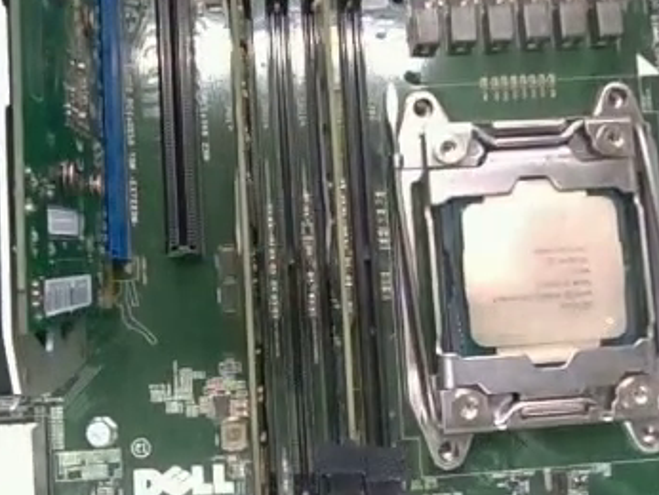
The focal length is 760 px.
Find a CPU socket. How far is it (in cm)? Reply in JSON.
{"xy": [536, 290], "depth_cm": 20.2}
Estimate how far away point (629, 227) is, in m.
0.209
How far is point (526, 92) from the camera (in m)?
0.214
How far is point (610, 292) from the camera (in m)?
0.202
